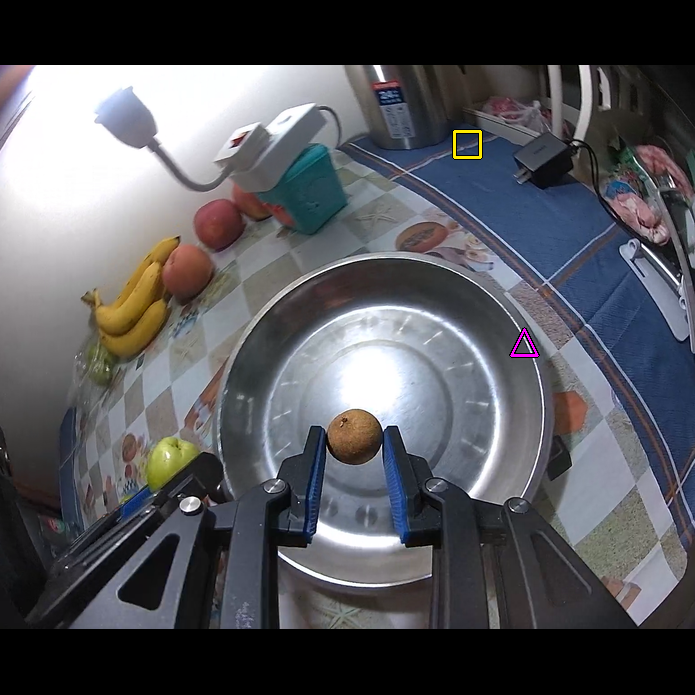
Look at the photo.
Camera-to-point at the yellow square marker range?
28.9 cm
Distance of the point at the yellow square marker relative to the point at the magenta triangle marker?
33.2 cm
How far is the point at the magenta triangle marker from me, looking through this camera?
14.0 cm
